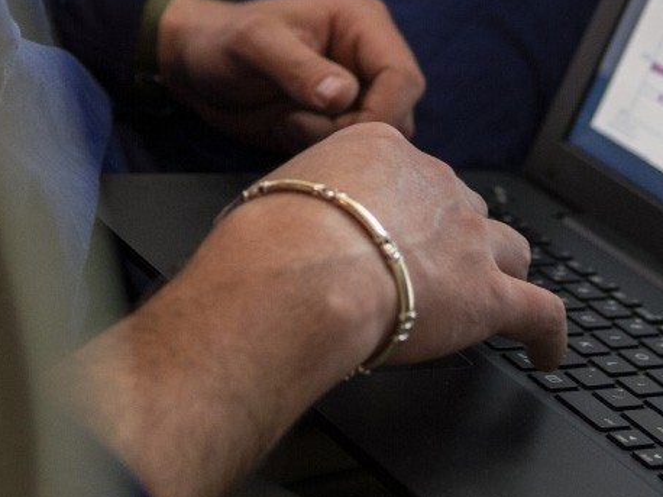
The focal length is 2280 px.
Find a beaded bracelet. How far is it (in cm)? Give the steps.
Pixel: (375, 236)
Edges: (290, 178), (411, 329)
Size in pixels = √((411 - 290)² + (329 - 178)²) = 193 px
Real size ≈ 6.3 cm
Depth = focal length × real size / size in pixels = 2280 × 6.3 / 193 = 74.4 cm
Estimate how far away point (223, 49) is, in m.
0.991
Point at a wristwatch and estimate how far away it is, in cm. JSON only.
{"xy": [157, 12], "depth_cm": 105.0}
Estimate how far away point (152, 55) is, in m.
1.046
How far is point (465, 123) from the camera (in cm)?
107.4
